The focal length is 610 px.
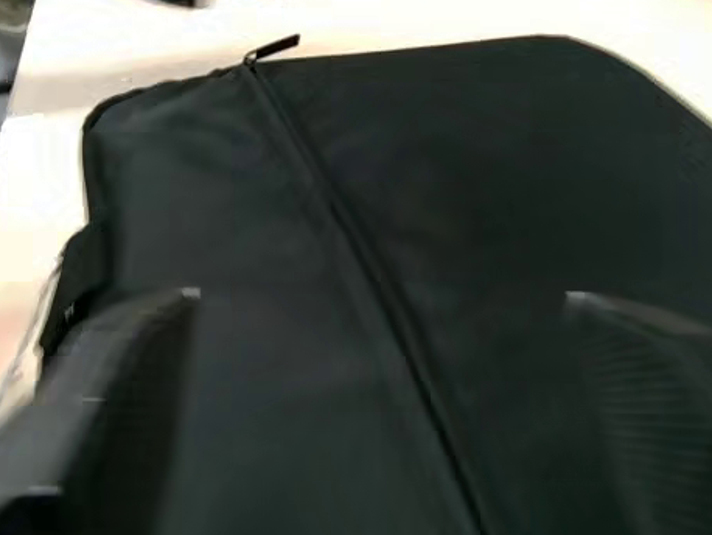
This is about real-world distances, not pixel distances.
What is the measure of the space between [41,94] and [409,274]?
0.31 m

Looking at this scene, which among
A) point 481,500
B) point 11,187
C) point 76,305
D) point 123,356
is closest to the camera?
point 123,356

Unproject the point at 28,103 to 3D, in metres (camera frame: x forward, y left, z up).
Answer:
(0.385, 0.213, 0.107)

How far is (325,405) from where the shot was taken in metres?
0.18

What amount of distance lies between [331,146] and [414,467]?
0.529 ft

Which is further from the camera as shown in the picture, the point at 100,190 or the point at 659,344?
the point at 100,190

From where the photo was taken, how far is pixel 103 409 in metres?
0.06

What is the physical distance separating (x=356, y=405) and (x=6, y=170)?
26.9 cm

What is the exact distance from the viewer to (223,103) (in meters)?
0.31

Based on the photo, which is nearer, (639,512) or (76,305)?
(639,512)

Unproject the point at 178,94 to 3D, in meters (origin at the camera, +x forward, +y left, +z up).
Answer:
(0.322, 0.096, 0.093)

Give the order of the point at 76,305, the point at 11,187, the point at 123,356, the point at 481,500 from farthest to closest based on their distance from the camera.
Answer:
the point at 11,187
the point at 76,305
the point at 481,500
the point at 123,356

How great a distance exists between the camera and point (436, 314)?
209mm

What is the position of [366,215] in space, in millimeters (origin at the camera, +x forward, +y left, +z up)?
(249, -4, 21)

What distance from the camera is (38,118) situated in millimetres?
373

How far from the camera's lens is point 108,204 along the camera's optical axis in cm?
26.3

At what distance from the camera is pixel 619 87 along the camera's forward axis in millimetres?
328

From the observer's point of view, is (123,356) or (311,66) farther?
(311,66)

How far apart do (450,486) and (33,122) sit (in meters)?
0.34

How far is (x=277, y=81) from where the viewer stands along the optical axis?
1.072 feet

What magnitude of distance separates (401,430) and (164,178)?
0.16 meters

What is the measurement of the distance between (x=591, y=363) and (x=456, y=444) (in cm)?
8.0

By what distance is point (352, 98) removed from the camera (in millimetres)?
313
